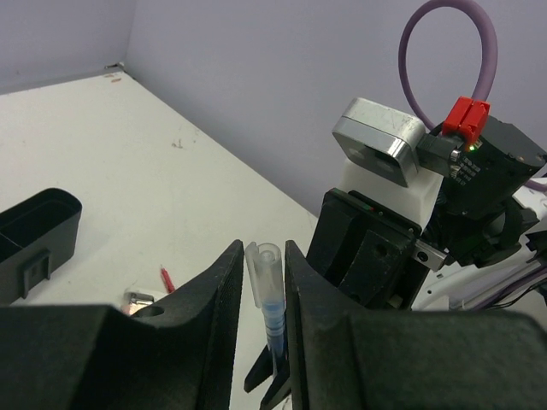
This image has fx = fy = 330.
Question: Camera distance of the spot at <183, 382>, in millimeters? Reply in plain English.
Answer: I'd say 63 millimeters.

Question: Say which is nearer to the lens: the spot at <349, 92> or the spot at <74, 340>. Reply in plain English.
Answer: That's the spot at <74, 340>.

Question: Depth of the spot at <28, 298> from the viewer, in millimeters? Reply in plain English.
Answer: Somewhere near 403 millimeters.

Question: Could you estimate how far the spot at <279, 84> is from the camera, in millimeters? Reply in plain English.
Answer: 719 millimeters or so.

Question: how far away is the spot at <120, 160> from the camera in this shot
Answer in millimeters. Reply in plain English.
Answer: Somewhere near 619 millimeters.

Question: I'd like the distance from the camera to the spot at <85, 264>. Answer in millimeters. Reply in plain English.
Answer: The spot at <85, 264> sits about 463 millimeters away.

